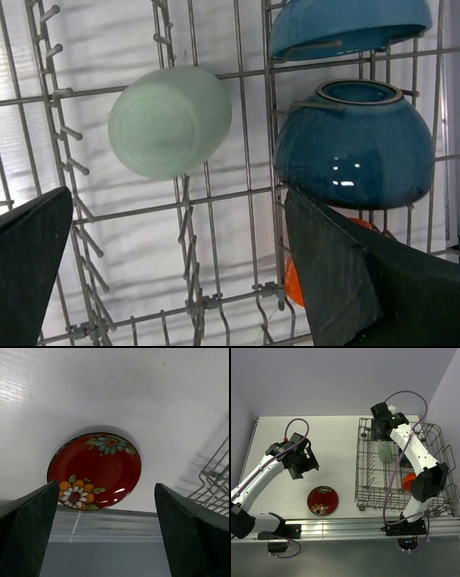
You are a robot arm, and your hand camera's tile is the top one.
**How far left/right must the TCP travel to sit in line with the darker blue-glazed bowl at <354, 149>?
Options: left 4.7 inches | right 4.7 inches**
right 4.7 inches

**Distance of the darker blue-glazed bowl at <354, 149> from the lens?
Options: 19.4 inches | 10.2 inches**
10.2 inches

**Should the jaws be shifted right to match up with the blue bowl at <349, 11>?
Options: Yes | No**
Yes

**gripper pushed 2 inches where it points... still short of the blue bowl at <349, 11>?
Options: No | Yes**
Yes

